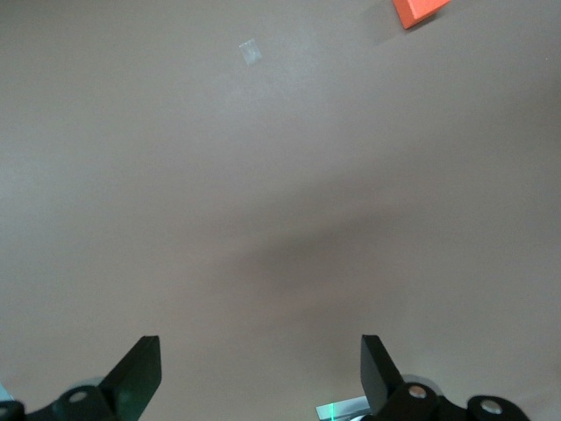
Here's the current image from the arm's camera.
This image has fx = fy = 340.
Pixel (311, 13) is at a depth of 48.1 centimetres.
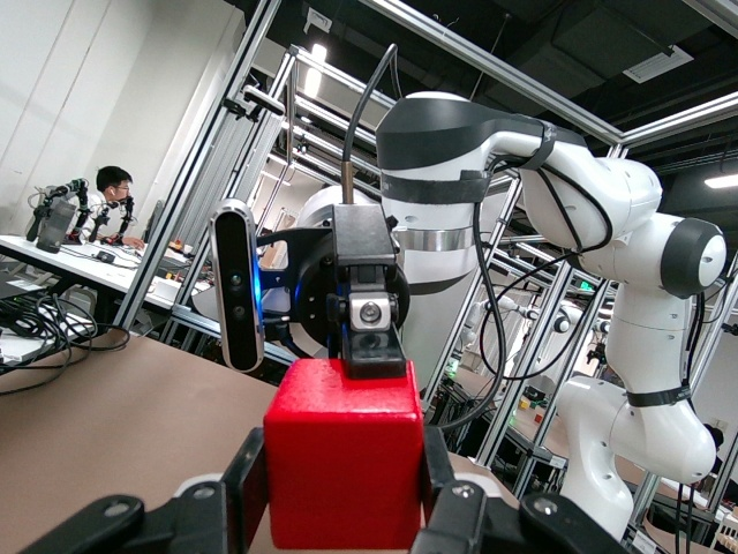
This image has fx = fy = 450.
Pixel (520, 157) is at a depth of 46.4 centimetres.
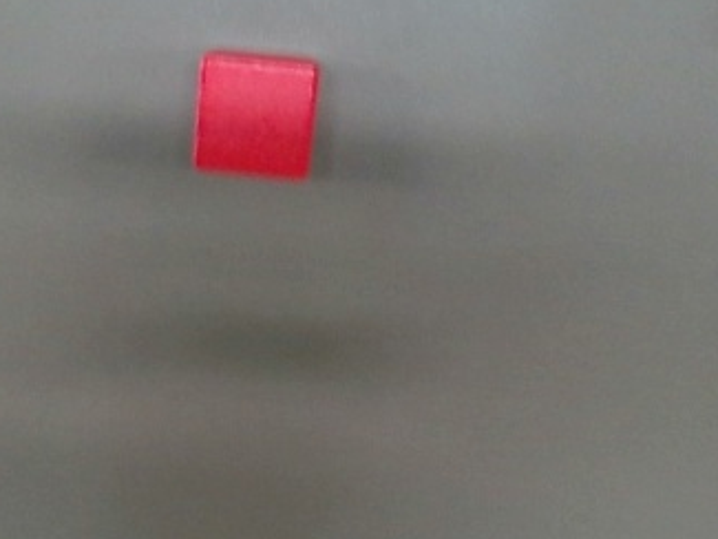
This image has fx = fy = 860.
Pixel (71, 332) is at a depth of 42.6 centimetres.
